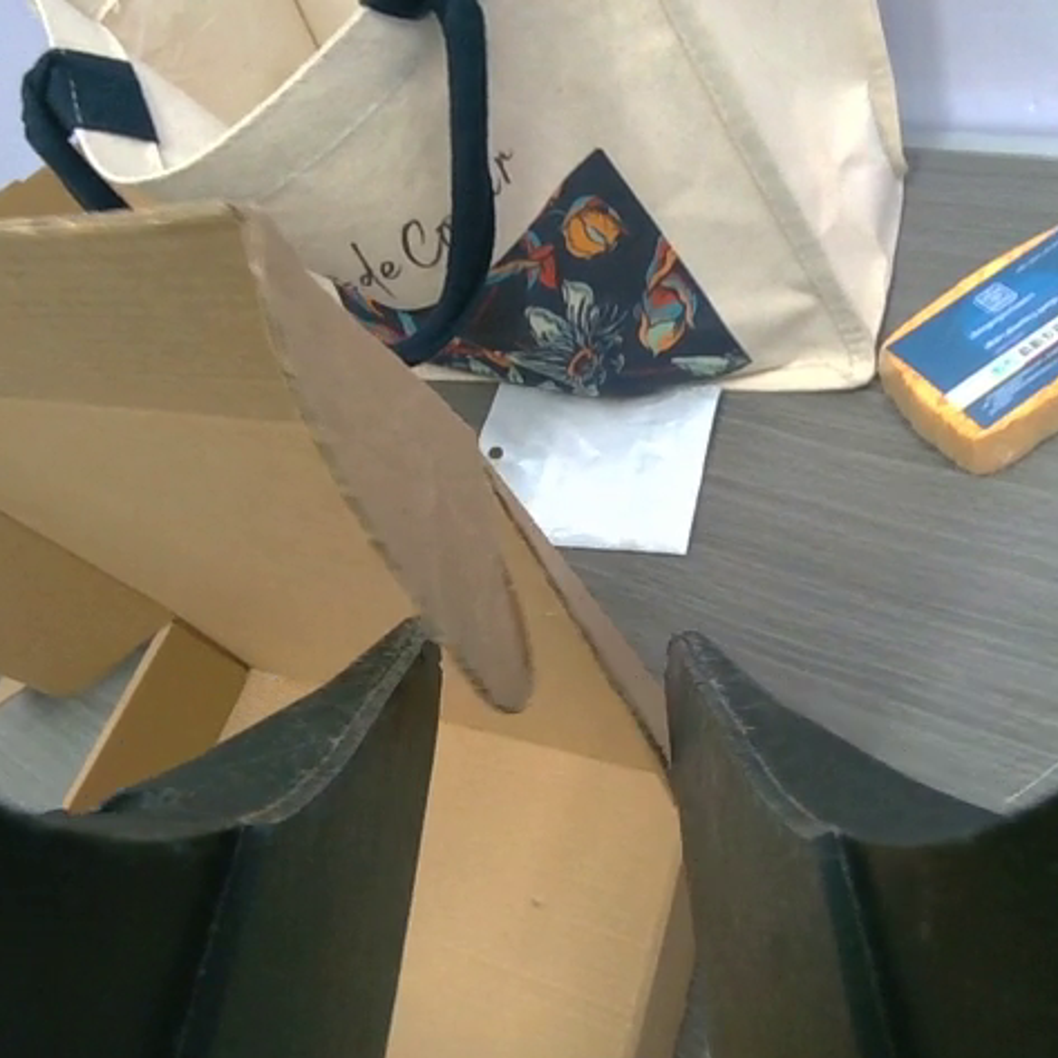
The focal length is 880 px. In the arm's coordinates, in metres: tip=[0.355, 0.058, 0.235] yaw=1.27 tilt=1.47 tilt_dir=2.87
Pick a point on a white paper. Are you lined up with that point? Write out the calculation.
White paper: pixel (605, 470)
Spot straight below the gripper: (736, 896)
Gap right in the picture ≈ -0.042 m
Gap up in the picture ≈ 0.200 m
Picture right, in the arm's axes = (cos(yaw), sin(yaw)) = (cos(1.27), sin(1.27)) = (0.296, 0.955)
Picture up, in the arm's axes = (-sin(yaw), cos(yaw)) = (-0.955, 0.296)
Move = gap right × picture right + gap up × picture up = -0.042 × (0.296, 0.955) + 0.200 × (-0.955, 0.296) = (-0.203, 0.019) m
Goal = tip + move = (0.355, 0.058) + (-0.203, 0.019) = (0.152, 0.077) m
Length of the move = √((-0.203)² + 0.019²) = 0.204 m
Lined up (within 0.02 m)? 0.204 ≥ 0.02, so no
